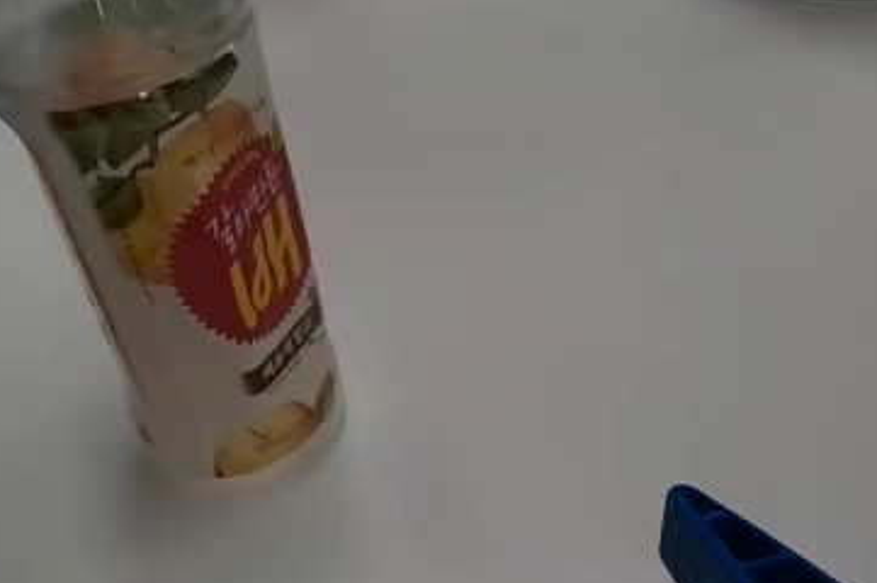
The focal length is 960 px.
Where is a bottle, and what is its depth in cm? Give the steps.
Position in the image: (134, 66)
Edge pixels: (20, 139), (260, 59)
Span in pixels = sqrt((260 - 20)^2 + (139 - 59)^2) = 253 px
Physical span ≈ 5.8 cm
Distance from the camera = focal length * physical span / span in pixels = 960 * 5.8 / 253 = 22.0 cm
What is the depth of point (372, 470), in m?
0.284
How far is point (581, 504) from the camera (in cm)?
26.2
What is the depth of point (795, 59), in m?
0.424
